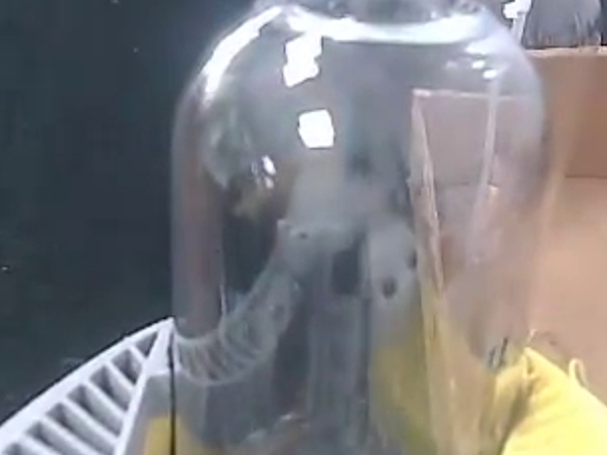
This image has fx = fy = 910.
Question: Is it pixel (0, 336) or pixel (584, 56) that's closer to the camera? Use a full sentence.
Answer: Comparing how far pixel (0, 336) and pixel (584, 56) are from the camera, the nearer is pixel (584, 56).

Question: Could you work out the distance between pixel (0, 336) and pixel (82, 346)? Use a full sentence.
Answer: Taking depth into account, pixel (0, 336) and pixel (82, 346) are 26 millimetres apart.

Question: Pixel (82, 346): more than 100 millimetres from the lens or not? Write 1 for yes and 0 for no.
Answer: 1

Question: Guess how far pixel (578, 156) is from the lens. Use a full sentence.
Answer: Pixel (578, 156) lies at roughly 308 millimetres from the camera.

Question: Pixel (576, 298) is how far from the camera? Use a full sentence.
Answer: The camera is separated from pixel (576, 298) by 283 millimetres.

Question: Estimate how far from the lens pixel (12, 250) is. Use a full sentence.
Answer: From the look of it, pixel (12, 250) is 298 millimetres from the camera.

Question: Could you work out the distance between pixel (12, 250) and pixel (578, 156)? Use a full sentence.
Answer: Between pixel (12, 250) and pixel (578, 156), the distance is 191 millimetres.

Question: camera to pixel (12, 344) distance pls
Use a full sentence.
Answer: Pixel (12, 344) sits 274 millimetres from the camera.

